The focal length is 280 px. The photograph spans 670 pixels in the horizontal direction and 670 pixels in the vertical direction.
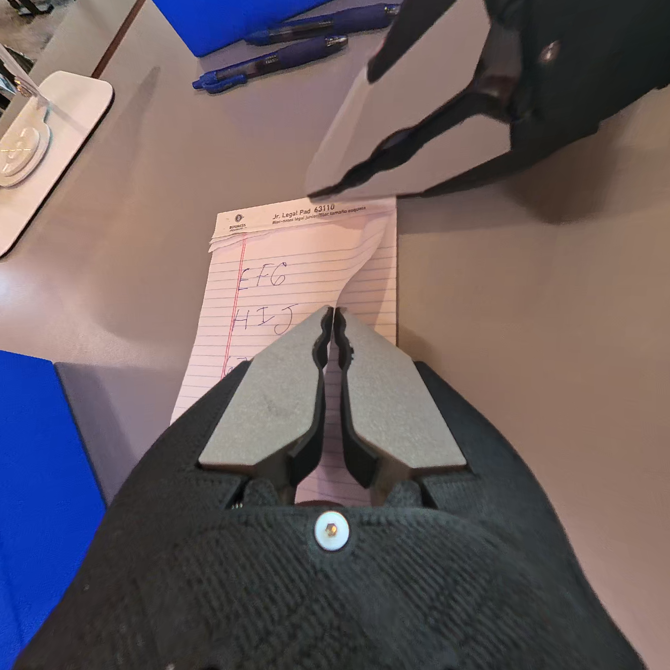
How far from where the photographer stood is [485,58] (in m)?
0.12

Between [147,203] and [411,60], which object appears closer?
[411,60]

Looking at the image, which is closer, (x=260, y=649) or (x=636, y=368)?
(x=260, y=649)

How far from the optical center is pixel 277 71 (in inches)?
9.03

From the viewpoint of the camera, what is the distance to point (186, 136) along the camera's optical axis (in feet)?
0.81

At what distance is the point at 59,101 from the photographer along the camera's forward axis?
0.33 metres

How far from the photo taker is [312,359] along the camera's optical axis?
0.314 ft

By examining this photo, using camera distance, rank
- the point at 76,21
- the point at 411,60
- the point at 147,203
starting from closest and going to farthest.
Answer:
the point at 411,60, the point at 147,203, the point at 76,21

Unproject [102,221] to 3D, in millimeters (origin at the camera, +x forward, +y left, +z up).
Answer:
(252, 209, 102)

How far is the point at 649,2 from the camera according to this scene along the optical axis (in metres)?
0.09

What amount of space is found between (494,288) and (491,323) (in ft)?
0.06

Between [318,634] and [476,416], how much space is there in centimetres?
5.9

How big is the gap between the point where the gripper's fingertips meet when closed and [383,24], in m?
0.22

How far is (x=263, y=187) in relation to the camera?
0.20 meters

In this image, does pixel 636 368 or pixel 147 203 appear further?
pixel 147 203

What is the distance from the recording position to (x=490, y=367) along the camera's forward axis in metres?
0.13

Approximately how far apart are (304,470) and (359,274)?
116mm

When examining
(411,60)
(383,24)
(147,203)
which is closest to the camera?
(411,60)

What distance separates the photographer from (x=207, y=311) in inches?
7.51

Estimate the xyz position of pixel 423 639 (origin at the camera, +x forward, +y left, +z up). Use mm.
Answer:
(39, -12, -42)

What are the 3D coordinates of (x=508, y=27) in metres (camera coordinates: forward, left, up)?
(0.095, -0.059, 0.104)

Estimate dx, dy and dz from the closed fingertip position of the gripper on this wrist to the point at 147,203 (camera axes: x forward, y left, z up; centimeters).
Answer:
(8.6, 15.9, 9.7)

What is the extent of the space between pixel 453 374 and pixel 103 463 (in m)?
0.23

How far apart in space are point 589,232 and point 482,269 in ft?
0.16

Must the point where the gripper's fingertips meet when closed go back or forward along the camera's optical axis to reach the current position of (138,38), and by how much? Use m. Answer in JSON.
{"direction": "forward", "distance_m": 0.162}

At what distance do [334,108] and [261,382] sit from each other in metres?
0.21

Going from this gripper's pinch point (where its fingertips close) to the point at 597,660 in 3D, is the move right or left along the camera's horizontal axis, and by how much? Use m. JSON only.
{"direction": "right", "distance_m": 0.036}
